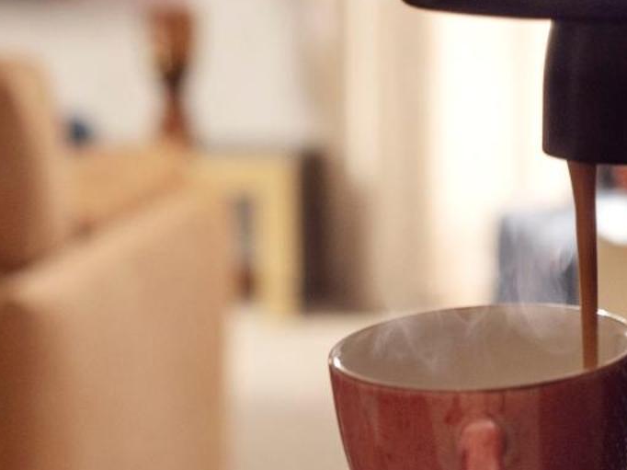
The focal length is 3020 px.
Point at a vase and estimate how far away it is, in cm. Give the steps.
Position in the image: (171, 64)
Edges: (169, 4), (175, 143)
Size in pixels = sqrt((175 - 169)^2 + (143 - 4)^2) = 139 px
True size ≈ 19.5 cm
Distance from the camera = focal length * true size / size in pixels = 3020 * 19.5 / 139 = 423.7 cm
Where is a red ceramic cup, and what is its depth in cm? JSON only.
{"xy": [489, 445], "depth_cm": 68.3}
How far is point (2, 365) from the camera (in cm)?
201.4
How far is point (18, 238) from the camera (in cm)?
204.6
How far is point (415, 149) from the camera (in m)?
4.346
